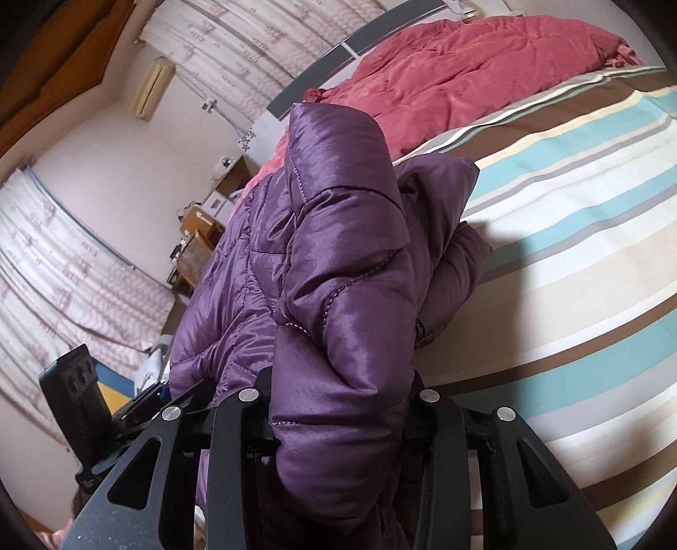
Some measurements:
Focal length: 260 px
How far away does the spot at (x=448, y=364) sit from the point where this was shot (centimeters)? Answer in a sentence.
=> The depth is 14 cm.
Please report the distance between the lens and the spot at (x=518, y=358). Report lengths in centimeters. Tell me briefly.
=> Somewhere near 12 cm.
Pick the farther one: the spot at (x=373, y=213) or the spot at (x=146, y=138). Tell me briefly.
=> The spot at (x=146, y=138).
Tell me which of the spot at (x=526, y=298) and the spot at (x=202, y=187) sits nearer to the lens. Tell me briefly.
=> The spot at (x=526, y=298).
How far is the spot at (x=547, y=227) from where the picture was taken (centimeters)? Answer in a sentence.
=> I'd estimate 14 cm.
